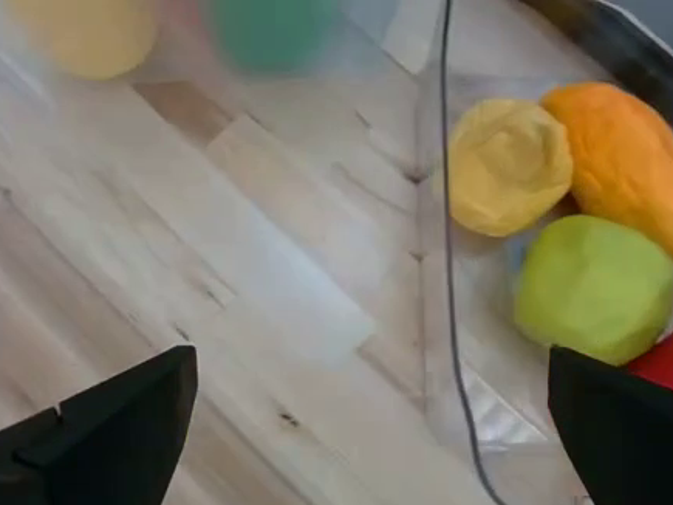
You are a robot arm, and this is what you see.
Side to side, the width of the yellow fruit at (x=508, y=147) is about 6 centimetres.
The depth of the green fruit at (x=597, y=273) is 23 centimetres.
